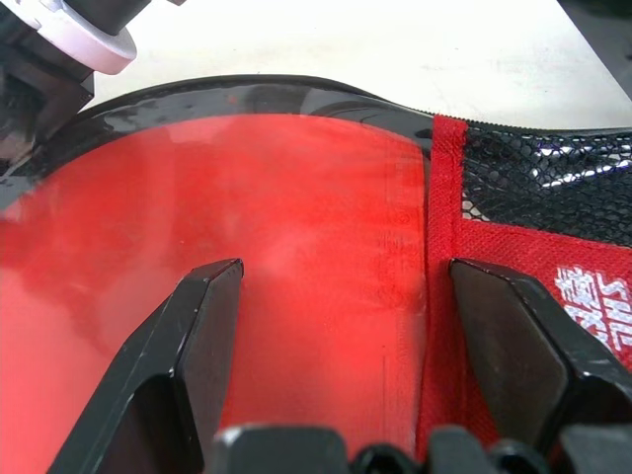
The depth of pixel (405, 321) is 10.0 cm.
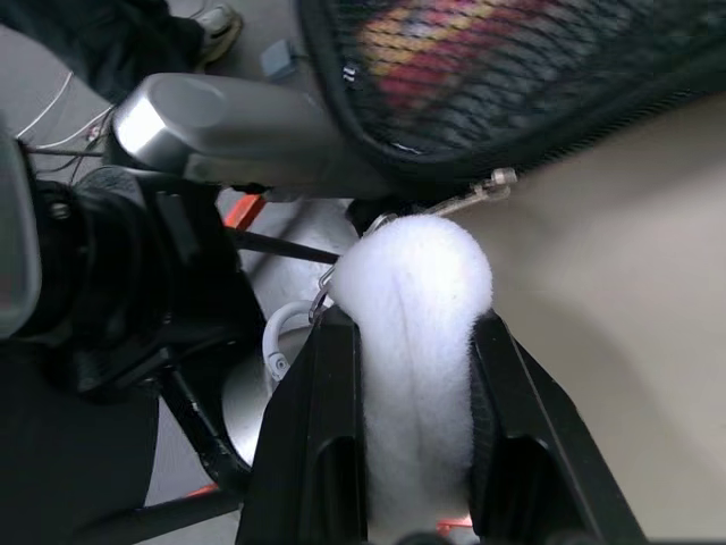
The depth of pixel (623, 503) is 5.8 cm.
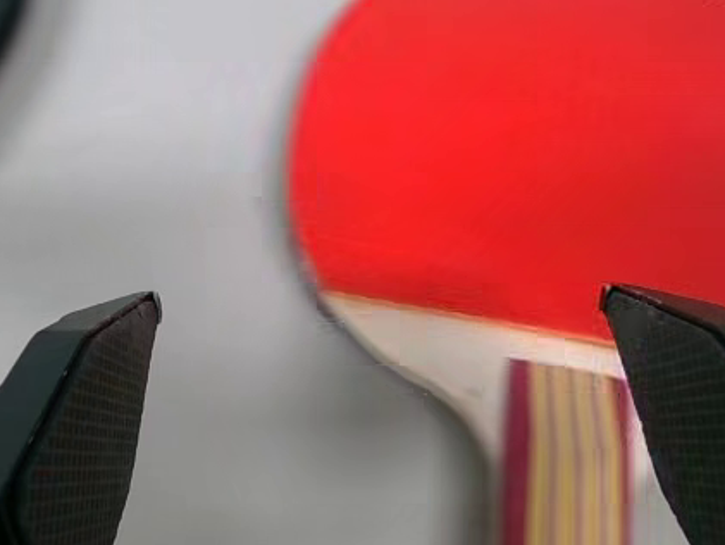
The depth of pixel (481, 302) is 18.5 cm.
